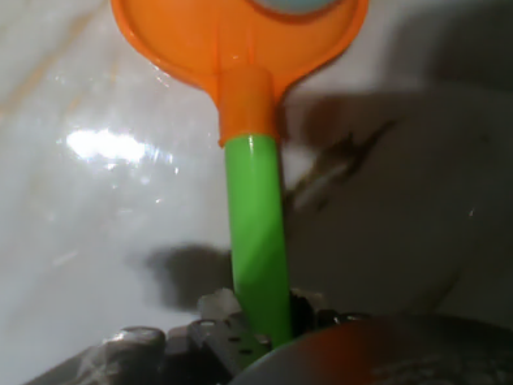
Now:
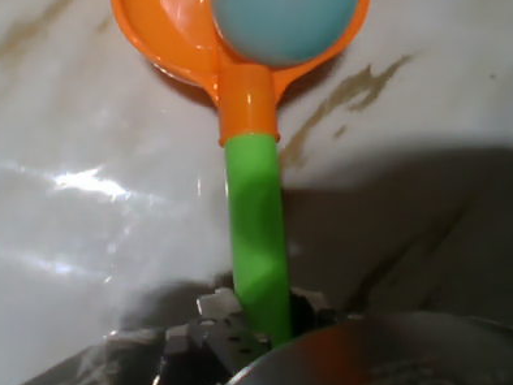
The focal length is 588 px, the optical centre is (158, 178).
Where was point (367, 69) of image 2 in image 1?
[349, 138]
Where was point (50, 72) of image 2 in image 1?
[21, 155]
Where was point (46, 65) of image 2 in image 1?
[17, 148]
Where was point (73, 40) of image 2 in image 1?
[43, 121]
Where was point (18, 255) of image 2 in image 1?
[2, 340]
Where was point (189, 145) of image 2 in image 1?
[167, 223]
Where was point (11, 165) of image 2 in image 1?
out of view
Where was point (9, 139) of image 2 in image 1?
out of view
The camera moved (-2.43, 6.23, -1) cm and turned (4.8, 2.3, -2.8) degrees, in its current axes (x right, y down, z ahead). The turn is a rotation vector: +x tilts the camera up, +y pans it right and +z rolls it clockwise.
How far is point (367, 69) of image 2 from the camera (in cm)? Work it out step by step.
In image 1: (349, 138)
Lens distortion: small
Without the rotation = (349, 138) rotated by (-4.8, -2.3, 2.8) degrees = (323, 196)
Shift in y = 196 - 69 = 127 px
Pixels from centre = 196 - 178 = 18 px
Depth = (focal length · move down - pixels from centre · move ahead) / shift = (588 · 6.23 - 18 · (-1)) / 127 = (3663.24 - (-18)) / 127 = 3681.24 / 127 = 29.0 cm
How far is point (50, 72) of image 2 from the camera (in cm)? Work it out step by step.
In image 1: (21, 155)
Lens distortion: small
Without the rotation = (21, 155) rotated by (-4.8, -2.3, 2.8) degrees = (-4, 197)
Shift in y = 197 - 72 = 125 px
Pixels from centre = 197 - 178 = 19 px
Depth = (focal length · move down - pixels from centre · move ahead) / shift = (588 · 6.23 - 19 · (-1)) / 125 = (3663.24 - (-19)) / 125 = 3682.24 / 125 = 29.5 cm
